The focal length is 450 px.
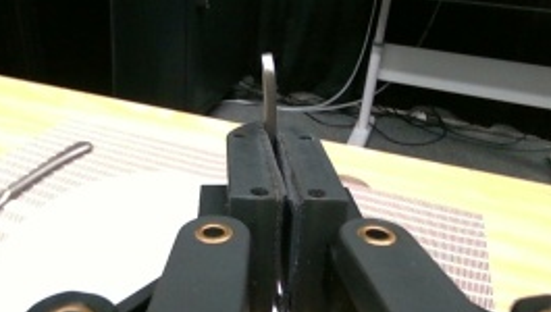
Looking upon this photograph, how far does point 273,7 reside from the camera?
2059 mm

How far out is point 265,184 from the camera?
0.272ft

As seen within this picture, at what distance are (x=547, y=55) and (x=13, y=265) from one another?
6.259ft

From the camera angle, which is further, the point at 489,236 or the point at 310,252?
the point at 489,236

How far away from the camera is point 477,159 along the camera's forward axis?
179.2 centimetres

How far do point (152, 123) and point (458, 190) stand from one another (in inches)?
12.91

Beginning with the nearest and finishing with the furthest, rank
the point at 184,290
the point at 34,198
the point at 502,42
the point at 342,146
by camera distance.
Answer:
the point at 184,290
the point at 34,198
the point at 342,146
the point at 502,42

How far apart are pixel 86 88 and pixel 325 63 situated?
1063mm

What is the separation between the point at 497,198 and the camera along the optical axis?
434 mm

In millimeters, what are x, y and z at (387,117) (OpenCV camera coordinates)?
(490, -173, 2052)

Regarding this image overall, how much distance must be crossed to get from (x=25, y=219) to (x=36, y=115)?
205mm

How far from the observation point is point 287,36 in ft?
6.791

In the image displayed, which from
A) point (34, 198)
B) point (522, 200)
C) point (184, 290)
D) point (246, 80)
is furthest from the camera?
point (246, 80)

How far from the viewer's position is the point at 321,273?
0.082 metres

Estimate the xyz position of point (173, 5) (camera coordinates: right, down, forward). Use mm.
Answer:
(-348, -514, 1489)

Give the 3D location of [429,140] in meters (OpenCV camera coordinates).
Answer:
(0.612, -0.066, 1.887)

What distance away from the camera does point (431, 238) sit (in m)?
0.375

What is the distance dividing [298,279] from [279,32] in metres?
2.111

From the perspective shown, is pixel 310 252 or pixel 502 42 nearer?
pixel 310 252

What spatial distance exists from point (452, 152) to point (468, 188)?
145.1cm

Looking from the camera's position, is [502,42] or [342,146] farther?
[502,42]

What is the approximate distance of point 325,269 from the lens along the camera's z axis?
81mm

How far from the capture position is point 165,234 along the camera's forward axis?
1.138 ft
